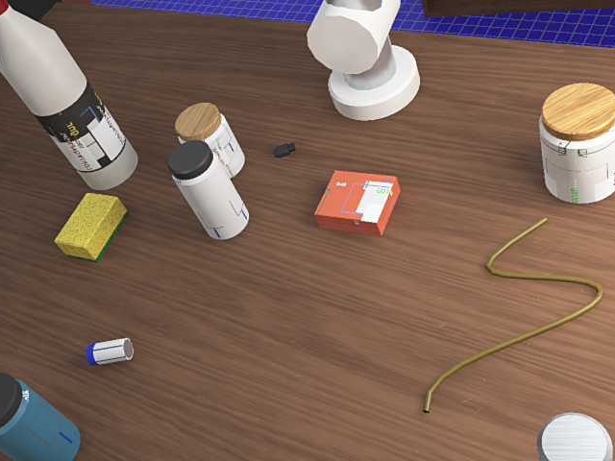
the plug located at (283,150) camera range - 105.9 centimetres
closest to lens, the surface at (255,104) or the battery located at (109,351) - the battery located at (109,351)
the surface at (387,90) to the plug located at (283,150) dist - 16.2 centimetres
